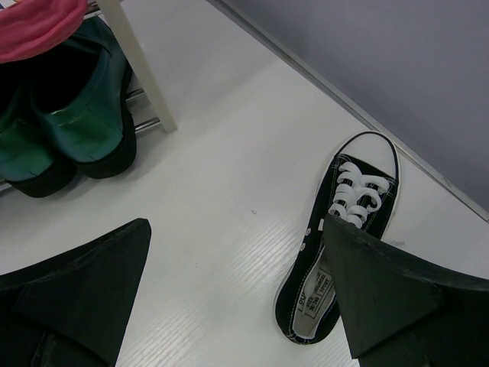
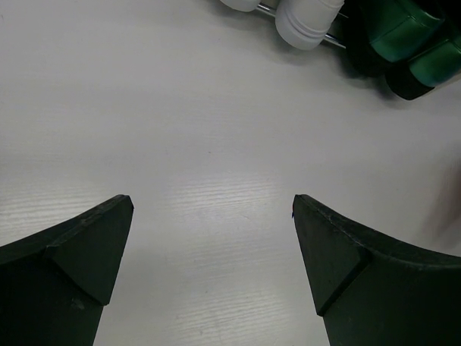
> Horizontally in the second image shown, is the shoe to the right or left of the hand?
right
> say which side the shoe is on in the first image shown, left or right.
left
